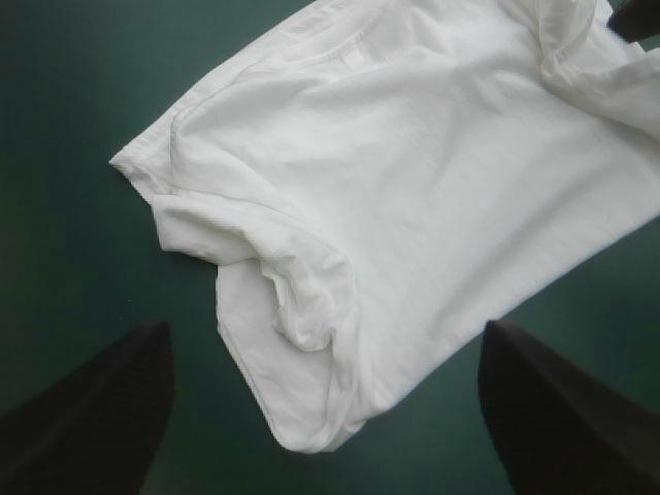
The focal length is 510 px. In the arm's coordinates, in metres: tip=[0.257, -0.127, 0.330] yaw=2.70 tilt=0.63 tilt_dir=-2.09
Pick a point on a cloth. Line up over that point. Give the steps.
Cloth: at (395, 167)
Going straight down, the gripper lands at: (312, 360)
Offset right in the image ≈ 0.069 m
Offset up in the image ≈ 0.145 m
Image right, in the arm's axes = (cos(yaw), sin(yaw)) = (cos(2.70), sin(2.70)) = (-0.904, 0.427)
Image up, in the arm's axes = (-sin(yaw), cos(yaw)) = (-0.427, -0.904)
Move = offset right × image right + offset up × image up = 0.069 × (-0.904, 0.427) + 0.145 × (-0.427, -0.904) = (-0.124, -0.102) m
Goal = tip + move = (0.257, -0.127) + (-0.124, -0.102) = (0.133, -0.229) m
Distance to move = √((-0.124)² + (-0.102)²) = 0.161 m
Lined up to begin with (within 0.02 m)? 0.161 ≥ 0.02, so no
